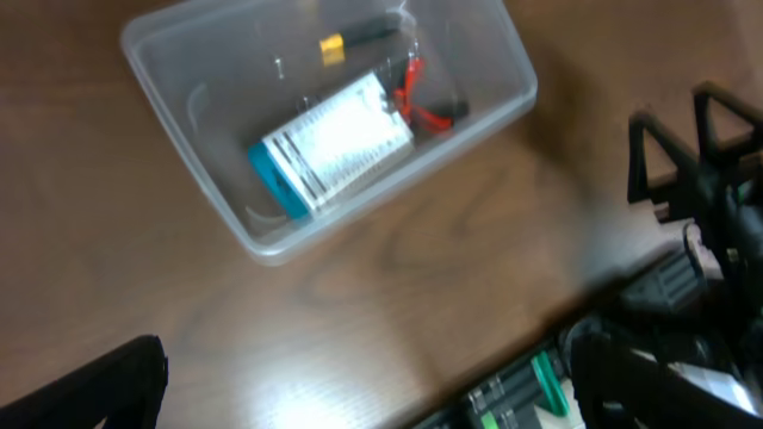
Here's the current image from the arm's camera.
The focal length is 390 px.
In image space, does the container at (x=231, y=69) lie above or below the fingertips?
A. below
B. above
B
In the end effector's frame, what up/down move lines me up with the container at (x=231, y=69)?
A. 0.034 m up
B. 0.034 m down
A
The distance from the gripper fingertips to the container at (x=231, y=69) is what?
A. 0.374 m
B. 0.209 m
A
